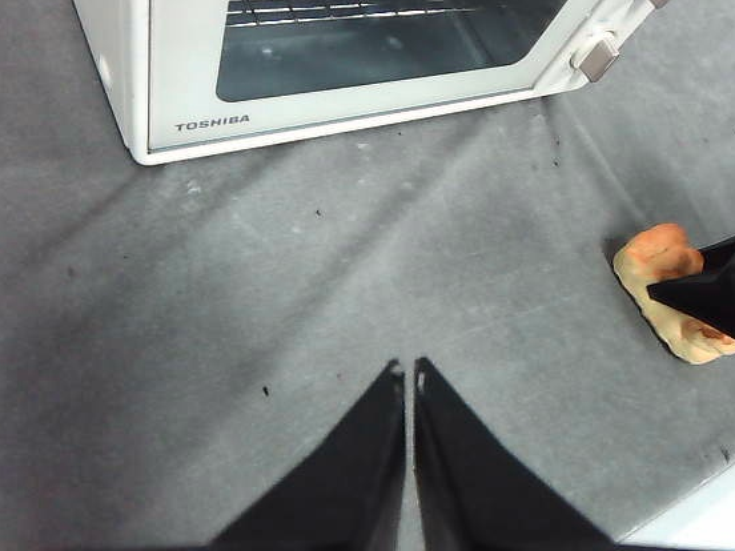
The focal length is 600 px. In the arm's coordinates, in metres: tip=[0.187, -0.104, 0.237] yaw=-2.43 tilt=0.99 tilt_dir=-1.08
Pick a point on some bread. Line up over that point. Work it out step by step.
Bread: pixel (661, 265)
Going straight down, the gripper lands at: (274, 520)
Gap right in the picture ≈ 0.252 m
Gap up in the picture ≈ 0.175 m
Picture right, in the arm's axes = (cos(yaw), sin(yaw)) = (cos(-2.43), sin(-2.43)) = (-0.757, -0.653)
Picture up, in the arm's axes = (-sin(yaw), cos(yaw)) = (0.653, -0.757)
Move = gap right × picture right + gap up × picture up = 0.252 × (-0.757, -0.653) + 0.175 × (0.653, -0.757) = (-0.076, -0.297) m
Target = tip + move = (0.187, -0.104) + (-0.076, -0.297) = (0.111, -0.401) m
Length of the move = √((-0.076)² + (-0.297)²) = 0.307 m
Lined up already (within 0.02 m)? 0.307 ≥ 0.02, so no
